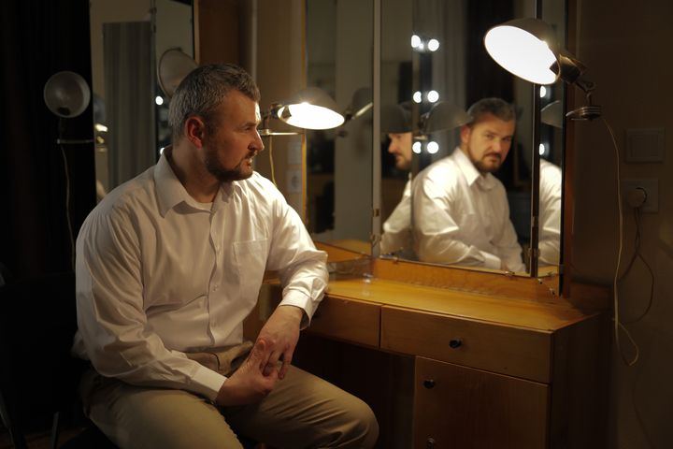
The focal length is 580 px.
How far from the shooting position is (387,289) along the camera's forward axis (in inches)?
77.0

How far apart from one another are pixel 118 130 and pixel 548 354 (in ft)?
6.63

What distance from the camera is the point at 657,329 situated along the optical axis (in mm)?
1614

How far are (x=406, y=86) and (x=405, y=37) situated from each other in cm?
18

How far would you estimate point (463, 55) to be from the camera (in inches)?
77.4

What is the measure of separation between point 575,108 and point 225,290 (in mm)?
1112

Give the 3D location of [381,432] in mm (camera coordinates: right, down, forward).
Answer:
(177, 813, 2268)

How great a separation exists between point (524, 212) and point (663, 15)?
65 cm

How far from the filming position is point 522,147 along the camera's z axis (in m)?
1.82

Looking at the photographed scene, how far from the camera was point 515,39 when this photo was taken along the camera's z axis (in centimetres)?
149

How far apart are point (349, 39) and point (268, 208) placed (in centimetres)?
90

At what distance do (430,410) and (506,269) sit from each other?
0.51 meters

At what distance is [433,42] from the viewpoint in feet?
6.72

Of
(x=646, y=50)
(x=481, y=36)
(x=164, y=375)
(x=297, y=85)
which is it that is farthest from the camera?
(x=297, y=85)

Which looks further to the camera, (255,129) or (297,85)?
(297,85)

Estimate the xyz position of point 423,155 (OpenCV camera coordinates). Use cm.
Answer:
(32, -25, 210)

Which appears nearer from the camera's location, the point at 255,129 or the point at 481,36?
the point at 255,129

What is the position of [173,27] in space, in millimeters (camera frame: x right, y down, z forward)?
(-709, -855, 2521)

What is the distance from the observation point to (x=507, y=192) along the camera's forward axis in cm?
186

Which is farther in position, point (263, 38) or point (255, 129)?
point (263, 38)

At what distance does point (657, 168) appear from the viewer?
159 cm

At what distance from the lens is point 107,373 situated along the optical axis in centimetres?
135

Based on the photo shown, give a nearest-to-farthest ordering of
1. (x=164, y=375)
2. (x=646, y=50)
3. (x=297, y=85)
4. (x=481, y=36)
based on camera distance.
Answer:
(x=164, y=375)
(x=646, y=50)
(x=481, y=36)
(x=297, y=85)
